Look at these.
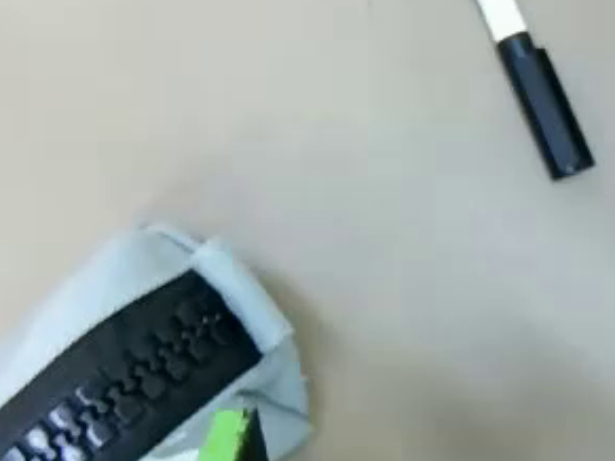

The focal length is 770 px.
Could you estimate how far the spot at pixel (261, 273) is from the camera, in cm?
24.9
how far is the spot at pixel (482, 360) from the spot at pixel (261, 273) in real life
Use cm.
7.7
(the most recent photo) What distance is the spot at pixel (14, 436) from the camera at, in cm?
16.1
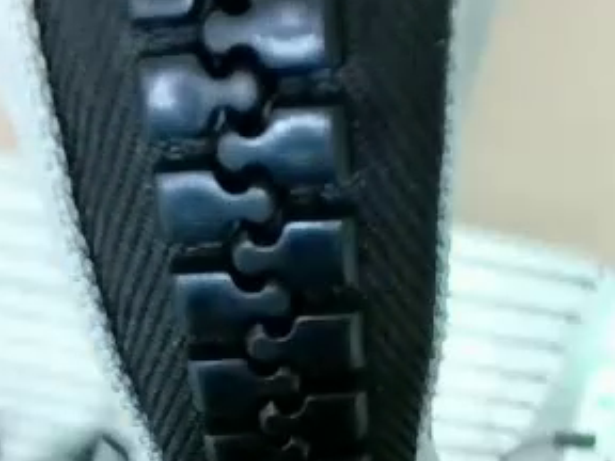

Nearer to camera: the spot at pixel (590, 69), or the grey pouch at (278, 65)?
grey pouch at (278, 65)
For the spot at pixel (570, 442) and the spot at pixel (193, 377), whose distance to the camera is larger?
spot at pixel (570, 442)
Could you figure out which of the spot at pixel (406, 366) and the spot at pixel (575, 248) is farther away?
spot at pixel (575, 248)
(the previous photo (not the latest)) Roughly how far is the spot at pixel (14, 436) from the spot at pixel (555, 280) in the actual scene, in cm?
17.2
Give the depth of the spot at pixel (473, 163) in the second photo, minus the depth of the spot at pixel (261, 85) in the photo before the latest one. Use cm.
4.1
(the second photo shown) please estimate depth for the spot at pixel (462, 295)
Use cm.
51.3
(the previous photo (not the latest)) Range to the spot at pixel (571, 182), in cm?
24.7
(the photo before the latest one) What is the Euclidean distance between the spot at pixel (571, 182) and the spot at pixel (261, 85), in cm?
10.9
